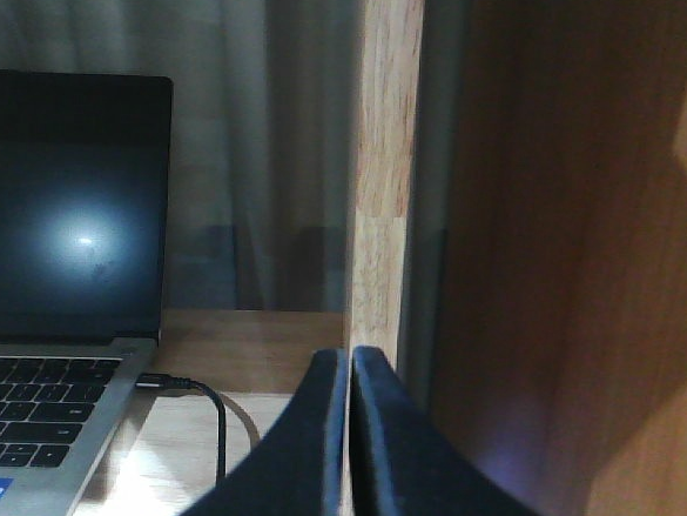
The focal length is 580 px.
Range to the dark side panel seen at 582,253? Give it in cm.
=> 39.2
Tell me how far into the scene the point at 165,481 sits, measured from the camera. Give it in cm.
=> 35.8
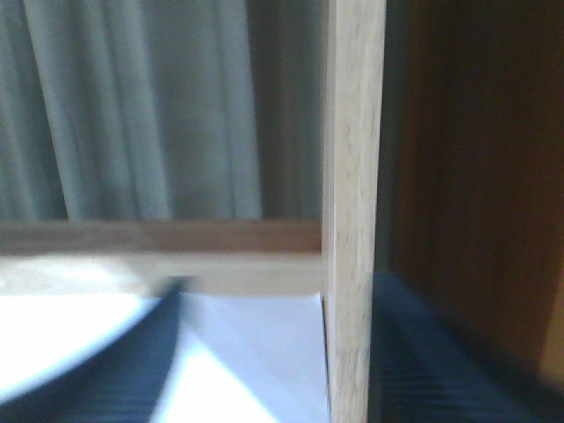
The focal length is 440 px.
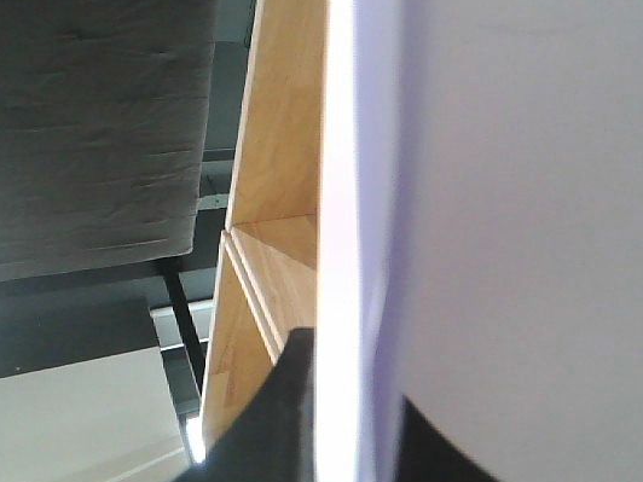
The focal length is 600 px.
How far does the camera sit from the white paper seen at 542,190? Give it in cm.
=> 21.7
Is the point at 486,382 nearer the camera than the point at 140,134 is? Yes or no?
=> yes
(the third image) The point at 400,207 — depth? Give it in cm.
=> 19.7
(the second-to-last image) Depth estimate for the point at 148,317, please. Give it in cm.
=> 9.5
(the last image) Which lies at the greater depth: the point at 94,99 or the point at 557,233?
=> point at 94,99
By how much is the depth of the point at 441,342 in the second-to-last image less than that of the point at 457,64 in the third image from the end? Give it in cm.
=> 53.2
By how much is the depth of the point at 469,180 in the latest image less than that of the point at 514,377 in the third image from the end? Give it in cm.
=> 27.6
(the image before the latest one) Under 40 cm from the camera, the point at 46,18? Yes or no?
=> no
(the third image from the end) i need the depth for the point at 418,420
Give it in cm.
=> 8.9
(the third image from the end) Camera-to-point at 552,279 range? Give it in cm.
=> 43.4
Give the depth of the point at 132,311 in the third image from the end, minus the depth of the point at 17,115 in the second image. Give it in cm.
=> -10.2
